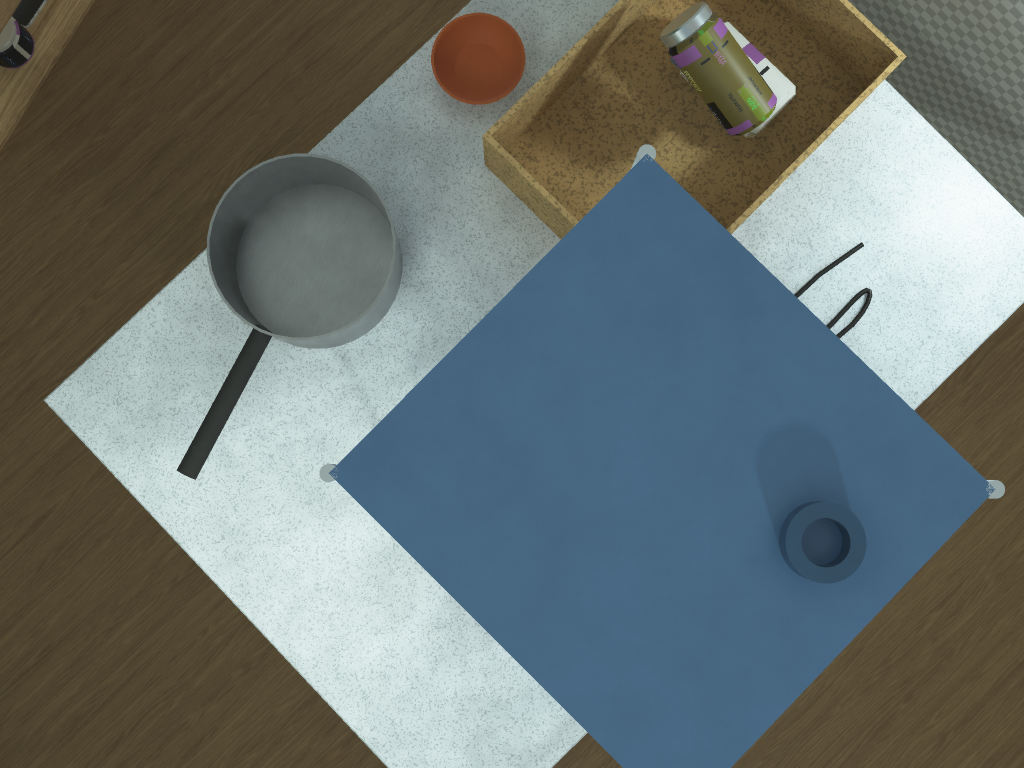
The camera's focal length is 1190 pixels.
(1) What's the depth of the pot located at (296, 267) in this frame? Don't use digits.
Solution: one hundred thirty-seven centimetres
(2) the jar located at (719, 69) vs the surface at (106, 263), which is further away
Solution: the surface at (106, 263)
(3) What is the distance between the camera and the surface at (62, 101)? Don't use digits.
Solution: two hundred thirty-three centimetres
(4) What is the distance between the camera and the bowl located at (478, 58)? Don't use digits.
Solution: one hundred thirty-nine centimetres
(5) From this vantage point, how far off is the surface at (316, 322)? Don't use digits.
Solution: one hundred thirty-seven centimetres
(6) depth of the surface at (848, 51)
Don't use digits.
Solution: one hundred thirty-five centimetres
